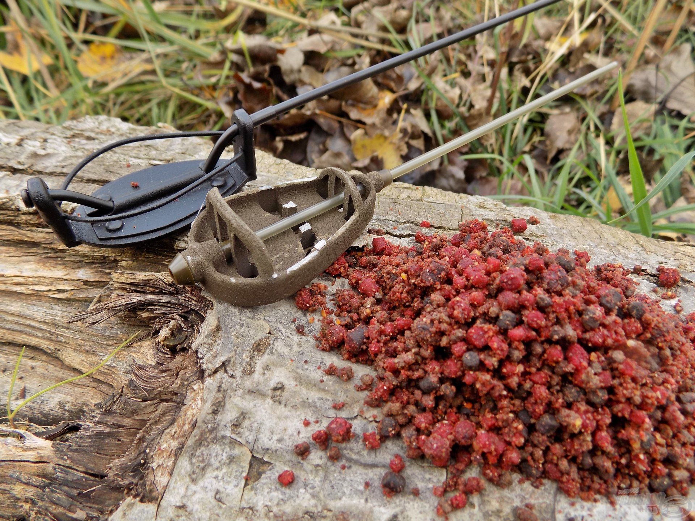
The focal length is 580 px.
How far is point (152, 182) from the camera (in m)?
0.18
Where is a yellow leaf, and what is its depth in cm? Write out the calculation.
Pixel: (110, 63)
Opposite edges: (77, 60), (151, 67)
Span in pixels = sqrt((151 - 77)^2 + (67 - 60)^2) = 74 px
True span: about 3.7 cm
Distance = focal length * true span / span in pixels = 580 * 3.7 / 74 = 29.0 cm
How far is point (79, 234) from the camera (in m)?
0.17
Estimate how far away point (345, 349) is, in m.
0.15
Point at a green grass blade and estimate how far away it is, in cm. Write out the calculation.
Pixel: (636, 170)
Opposite edges: (618, 74), (647, 235)
Span in pixels = sqrt((647 - 618)^2 + (235 - 74)^2) = 164 px
True span: about 5.6 cm
Distance = focal length * true span / span in pixels = 580 * 5.6 / 164 = 19.8 cm
